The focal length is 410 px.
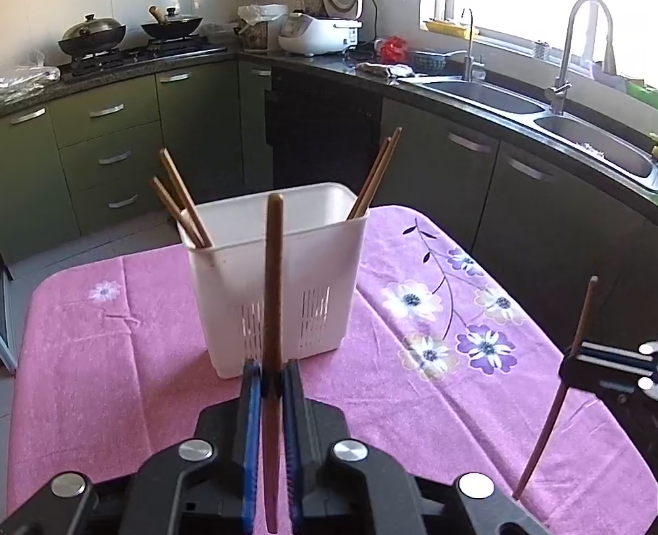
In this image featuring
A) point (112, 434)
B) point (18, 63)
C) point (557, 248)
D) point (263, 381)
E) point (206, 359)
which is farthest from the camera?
point (18, 63)

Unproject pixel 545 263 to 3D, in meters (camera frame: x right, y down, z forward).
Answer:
(0.543, -0.012, 0.904)

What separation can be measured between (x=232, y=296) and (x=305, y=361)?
129mm

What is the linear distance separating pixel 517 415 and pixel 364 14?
1.816 meters

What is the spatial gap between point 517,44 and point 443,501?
1.741 meters

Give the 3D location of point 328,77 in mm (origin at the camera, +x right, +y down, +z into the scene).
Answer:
(14, -639, 1258)

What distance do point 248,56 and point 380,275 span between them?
1473 millimetres

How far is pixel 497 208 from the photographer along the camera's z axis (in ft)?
3.193

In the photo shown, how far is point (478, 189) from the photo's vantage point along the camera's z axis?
1000 millimetres

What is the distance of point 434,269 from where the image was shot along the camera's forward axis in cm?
52.8

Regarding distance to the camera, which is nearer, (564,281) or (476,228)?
(564,281)

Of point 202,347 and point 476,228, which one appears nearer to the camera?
point 202,347

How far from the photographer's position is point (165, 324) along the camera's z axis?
415 mm

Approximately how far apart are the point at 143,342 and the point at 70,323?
10.5 centimetres

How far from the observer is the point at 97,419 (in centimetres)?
31.0

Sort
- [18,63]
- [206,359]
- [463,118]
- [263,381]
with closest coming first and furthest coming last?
[263,381] < [206,359] < [463,118] < [18,63]

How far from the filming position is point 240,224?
0.326 meters

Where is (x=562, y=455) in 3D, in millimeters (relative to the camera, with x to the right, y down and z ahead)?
(234, 176, 315)

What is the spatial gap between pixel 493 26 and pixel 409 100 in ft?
2.577

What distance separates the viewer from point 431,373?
1.285 ft

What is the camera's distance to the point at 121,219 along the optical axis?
1710 mm

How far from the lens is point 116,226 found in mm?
1735

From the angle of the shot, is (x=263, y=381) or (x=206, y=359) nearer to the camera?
(x=263, y=381)
